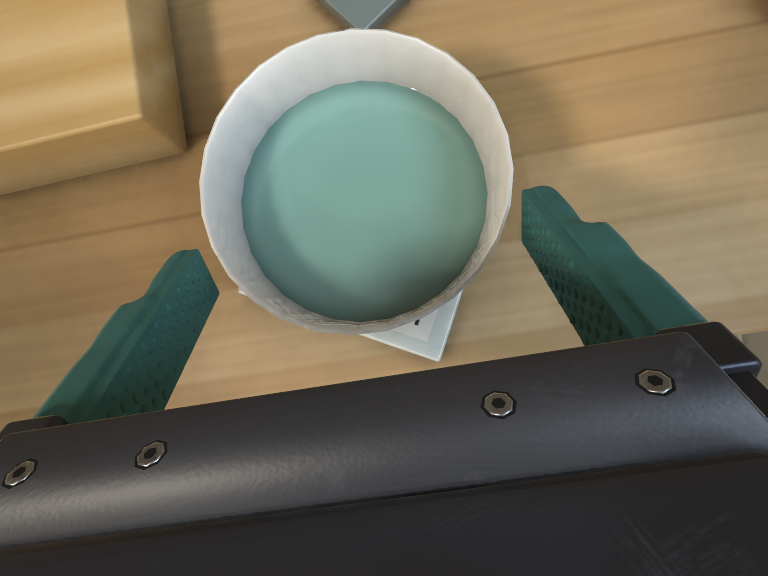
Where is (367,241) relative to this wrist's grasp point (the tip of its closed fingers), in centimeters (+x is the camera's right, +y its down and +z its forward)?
(0.2, -0.2, 1.1)

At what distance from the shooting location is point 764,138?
19.8 cm

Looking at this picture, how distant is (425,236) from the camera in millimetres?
161

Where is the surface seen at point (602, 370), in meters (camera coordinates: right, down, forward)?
(0.031, 0.012, 0.061)

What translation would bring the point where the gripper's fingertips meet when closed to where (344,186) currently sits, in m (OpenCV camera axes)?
(-0.007, -0.024, 0.015)

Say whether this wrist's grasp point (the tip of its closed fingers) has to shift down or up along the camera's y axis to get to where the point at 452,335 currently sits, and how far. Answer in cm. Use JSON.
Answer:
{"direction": "down", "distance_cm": 3.7}

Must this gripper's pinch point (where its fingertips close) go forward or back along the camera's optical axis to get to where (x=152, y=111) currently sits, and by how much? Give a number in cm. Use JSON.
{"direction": "forward", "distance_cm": 4.4}

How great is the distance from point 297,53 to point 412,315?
9.9 cm

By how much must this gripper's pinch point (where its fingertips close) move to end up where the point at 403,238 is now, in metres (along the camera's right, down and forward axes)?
(0.015, -0.003, 0.010)

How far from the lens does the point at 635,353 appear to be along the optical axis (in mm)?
62

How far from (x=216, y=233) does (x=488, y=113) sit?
99 mm

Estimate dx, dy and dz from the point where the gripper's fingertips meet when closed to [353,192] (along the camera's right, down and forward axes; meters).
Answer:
(-0.004, -0.021, 0.014)

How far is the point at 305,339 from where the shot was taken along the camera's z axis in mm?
207

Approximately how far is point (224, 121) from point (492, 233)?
99 millimetres

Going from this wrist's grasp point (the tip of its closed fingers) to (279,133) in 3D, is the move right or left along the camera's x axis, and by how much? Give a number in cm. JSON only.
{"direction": "left", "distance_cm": 3.3}

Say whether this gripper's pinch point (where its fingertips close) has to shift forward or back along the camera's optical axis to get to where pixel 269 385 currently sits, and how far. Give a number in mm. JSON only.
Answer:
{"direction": "forward", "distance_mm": 55}

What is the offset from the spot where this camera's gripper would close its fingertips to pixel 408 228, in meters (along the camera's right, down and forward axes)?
(0.017, -0.007, 0.011)

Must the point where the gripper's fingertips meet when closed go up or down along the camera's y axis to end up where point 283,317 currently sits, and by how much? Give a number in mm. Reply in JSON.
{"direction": "down", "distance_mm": 25}

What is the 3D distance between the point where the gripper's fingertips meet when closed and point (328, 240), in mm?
19

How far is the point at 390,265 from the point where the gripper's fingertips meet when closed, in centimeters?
1.6
